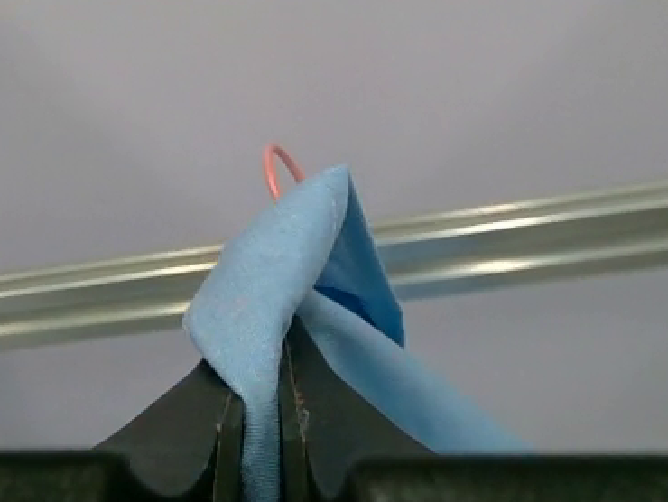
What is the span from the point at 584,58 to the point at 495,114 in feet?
0.259

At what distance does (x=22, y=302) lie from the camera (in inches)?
12.45

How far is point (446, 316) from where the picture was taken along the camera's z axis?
671 millimetres

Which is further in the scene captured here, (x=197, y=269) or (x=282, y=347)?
(x=197, y=269)

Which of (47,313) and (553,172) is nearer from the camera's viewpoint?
(47,313)

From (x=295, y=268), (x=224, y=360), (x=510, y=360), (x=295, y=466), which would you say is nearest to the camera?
(x=295, y=466)

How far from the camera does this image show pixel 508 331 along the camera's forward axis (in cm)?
67.9

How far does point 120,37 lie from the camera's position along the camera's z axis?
555 mm

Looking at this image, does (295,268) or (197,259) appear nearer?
(295,268)

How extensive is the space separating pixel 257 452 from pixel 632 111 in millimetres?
583

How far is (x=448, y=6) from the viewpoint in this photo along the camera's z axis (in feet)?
1.804

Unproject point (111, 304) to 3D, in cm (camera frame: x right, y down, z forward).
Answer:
(-10.3, 2.5, 31.8)

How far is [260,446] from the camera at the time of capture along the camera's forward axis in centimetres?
9.0

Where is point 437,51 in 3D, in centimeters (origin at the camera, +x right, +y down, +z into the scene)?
(8.1, -15.9, 56.5)

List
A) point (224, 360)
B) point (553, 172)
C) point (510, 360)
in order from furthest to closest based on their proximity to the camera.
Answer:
point (510, 360)
point (553, 172)
point (224, 360)

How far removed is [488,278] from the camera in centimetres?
30.8

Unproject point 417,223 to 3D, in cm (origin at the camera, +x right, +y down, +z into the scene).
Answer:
(3.6, -1.2, 31.1)

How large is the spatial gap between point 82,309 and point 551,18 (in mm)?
425

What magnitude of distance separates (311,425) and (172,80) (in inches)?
20.73

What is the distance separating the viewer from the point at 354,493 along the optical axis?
0.034 metres

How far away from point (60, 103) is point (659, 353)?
59.4 cm

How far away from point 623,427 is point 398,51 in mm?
443

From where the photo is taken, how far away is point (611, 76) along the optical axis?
578 mm
